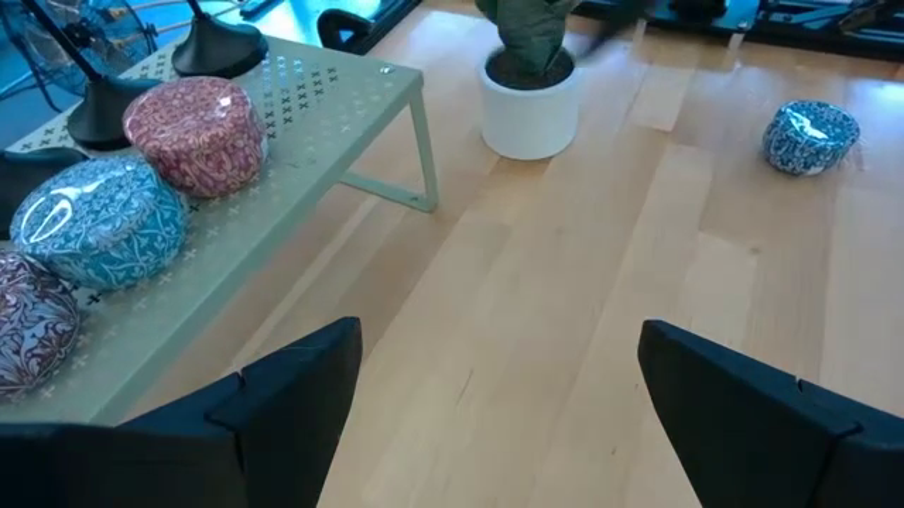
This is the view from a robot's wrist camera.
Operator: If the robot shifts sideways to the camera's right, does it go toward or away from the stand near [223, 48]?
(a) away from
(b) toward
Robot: (a) away from
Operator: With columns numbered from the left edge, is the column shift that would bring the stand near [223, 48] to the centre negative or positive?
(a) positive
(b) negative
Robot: (a) positive
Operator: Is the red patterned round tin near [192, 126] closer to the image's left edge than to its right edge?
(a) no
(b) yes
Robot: (b) yes
